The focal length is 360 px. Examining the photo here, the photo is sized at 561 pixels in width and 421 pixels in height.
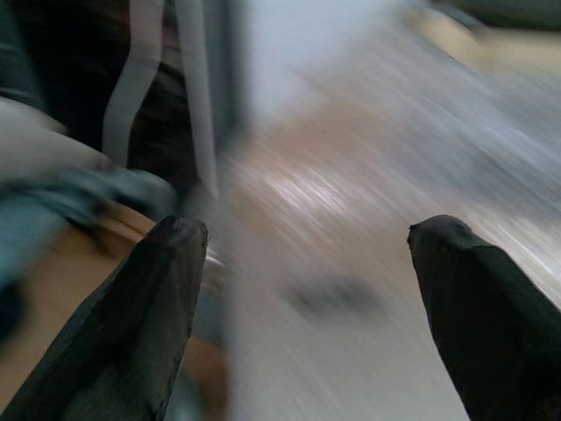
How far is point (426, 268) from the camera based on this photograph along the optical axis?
0.094 metres

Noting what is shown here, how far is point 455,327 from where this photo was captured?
0.259 feet

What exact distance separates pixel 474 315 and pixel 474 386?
0.048ft

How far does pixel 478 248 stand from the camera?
75 millimetres

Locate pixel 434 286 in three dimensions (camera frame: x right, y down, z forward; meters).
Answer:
(0.039, 0.020, 0.090)

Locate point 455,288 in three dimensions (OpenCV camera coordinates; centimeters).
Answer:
(3.9, 1.8, 7.9)

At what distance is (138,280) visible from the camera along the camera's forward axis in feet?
0.219

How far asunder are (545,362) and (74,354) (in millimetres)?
76

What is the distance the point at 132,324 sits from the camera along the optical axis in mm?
60

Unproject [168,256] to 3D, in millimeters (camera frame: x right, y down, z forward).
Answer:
(-23, 10, 73)

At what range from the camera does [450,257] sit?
0.264ft

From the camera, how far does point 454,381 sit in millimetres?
79

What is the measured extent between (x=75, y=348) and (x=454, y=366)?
76 mm

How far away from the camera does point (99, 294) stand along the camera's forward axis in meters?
0.065

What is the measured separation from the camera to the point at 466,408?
7.4 centimetres

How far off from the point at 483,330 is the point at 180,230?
68mm

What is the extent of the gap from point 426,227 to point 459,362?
0.112 ft
